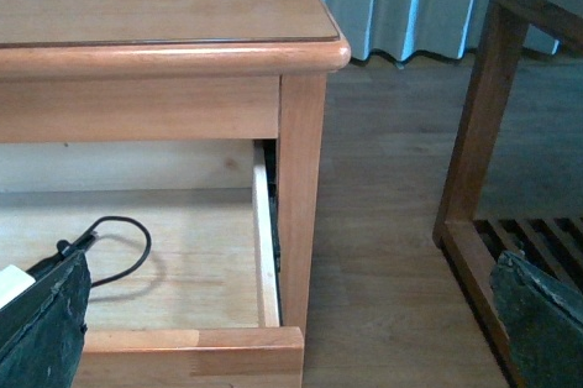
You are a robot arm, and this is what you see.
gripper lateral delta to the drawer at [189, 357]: 0.04 metres left
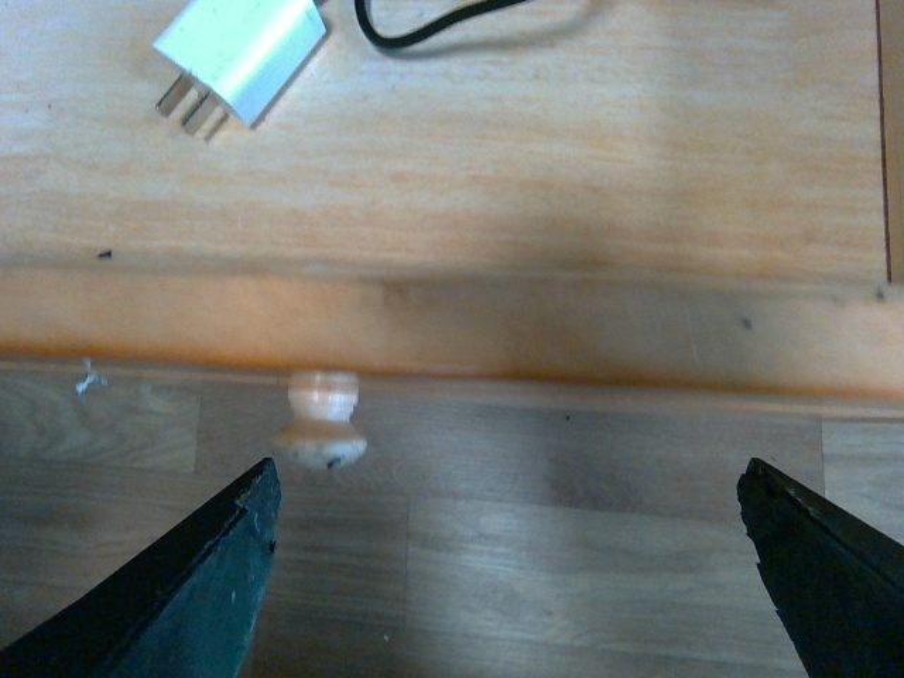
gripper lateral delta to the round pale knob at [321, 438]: 0.04 metres left
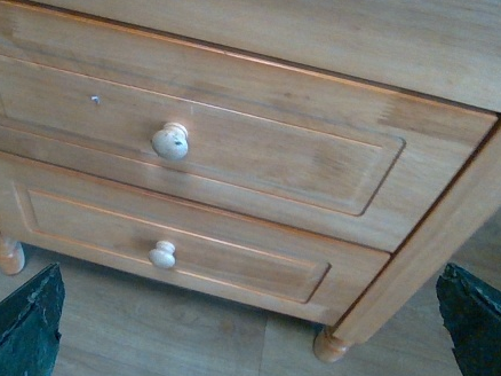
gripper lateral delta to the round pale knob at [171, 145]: 0.03 metres left
